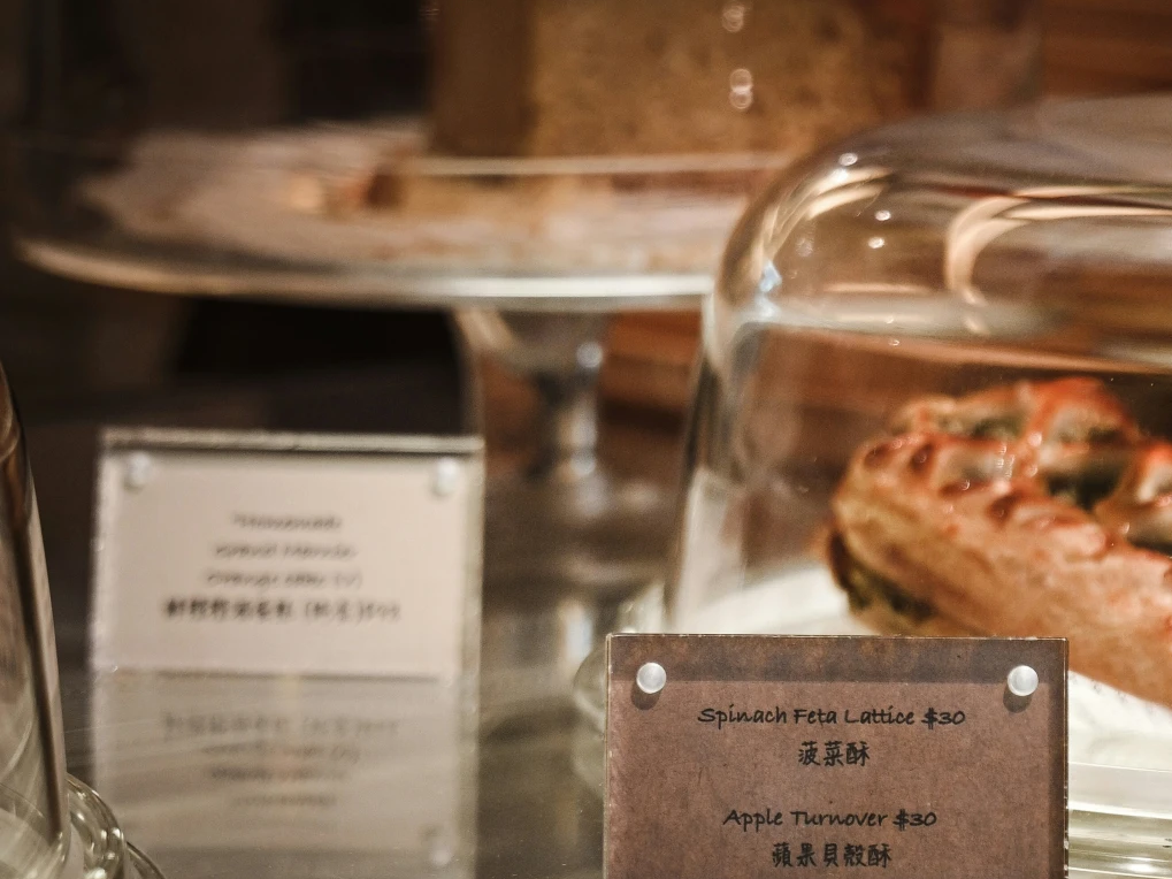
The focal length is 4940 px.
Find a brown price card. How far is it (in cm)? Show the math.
Position in the image: (836, 777)
Opposite edges: (610, 777), (1064, 782)
Apparent size = sqrt((1064 - 610)^2 + (782 - 777)^2) = 454 px
Actual size ≈ 8.7 cm
Depth = focal length * actual size / apparent size = 4940 * 8.7 / 454 = 94.7 cm
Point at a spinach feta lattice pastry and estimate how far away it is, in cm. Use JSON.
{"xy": [1102, 555], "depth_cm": 100.9}
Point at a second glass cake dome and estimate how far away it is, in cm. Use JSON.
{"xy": [498, 56], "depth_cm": 135.9}
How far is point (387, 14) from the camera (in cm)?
138.8
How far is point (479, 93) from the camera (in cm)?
135.7
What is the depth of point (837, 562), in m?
1.046
